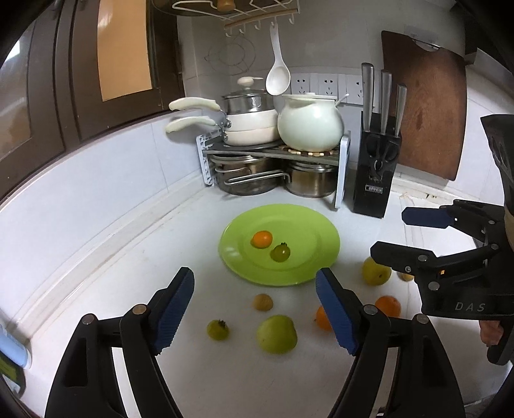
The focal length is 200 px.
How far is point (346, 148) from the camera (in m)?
0.34
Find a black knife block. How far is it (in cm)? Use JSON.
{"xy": [379, 151], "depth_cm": 31.8}
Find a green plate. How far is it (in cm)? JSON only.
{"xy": [311, 237], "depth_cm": 37.0}
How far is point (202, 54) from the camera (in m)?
0.43
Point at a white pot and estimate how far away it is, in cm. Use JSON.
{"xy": [309, 123], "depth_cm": 35.8}
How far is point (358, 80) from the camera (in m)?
0.39
